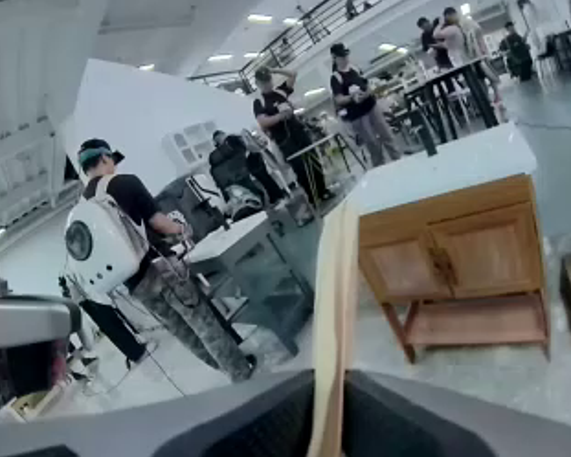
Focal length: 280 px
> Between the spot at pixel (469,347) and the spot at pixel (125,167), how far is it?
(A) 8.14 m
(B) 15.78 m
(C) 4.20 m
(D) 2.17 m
(C)
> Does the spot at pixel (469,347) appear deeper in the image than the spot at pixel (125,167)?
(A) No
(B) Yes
(A)
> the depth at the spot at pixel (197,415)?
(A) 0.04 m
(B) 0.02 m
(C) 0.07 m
(C)
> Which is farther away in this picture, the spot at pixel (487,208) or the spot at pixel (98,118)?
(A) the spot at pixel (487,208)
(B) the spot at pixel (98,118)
(B)
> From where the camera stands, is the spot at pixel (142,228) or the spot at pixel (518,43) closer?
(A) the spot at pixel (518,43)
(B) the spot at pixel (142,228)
(B)
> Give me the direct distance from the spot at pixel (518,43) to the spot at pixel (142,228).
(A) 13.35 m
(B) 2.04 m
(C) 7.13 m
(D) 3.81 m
(C)
